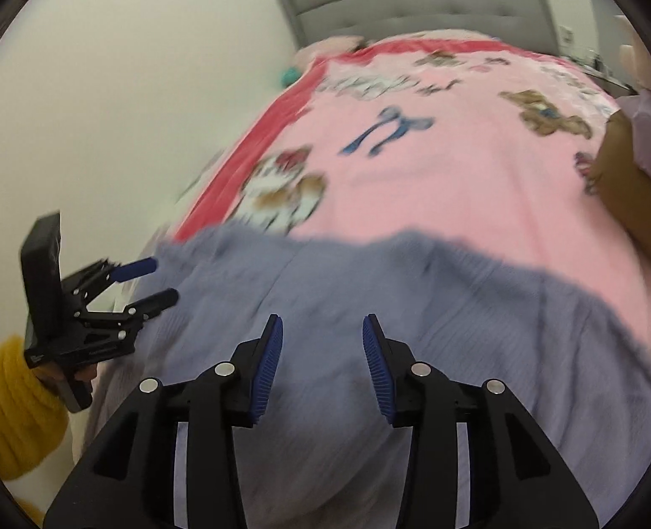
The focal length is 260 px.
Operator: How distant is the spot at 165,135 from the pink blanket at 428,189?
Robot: Estimated: 778 millimetres.
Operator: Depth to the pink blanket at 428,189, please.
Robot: About 294 millimetres.
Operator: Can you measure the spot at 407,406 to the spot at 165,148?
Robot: Looks like 873 millimetres.
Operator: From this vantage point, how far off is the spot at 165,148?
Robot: The spot at 165,148 sits about 638 millimetres away.
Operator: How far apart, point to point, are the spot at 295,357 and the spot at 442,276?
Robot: Around 141 millimetres, point to point.
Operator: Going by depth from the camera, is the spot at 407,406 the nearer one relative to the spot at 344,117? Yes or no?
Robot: Yes.
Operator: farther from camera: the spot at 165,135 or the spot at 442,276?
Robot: the spot at 165,135
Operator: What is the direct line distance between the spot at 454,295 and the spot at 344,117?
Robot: My estimate is 457 millimetres.
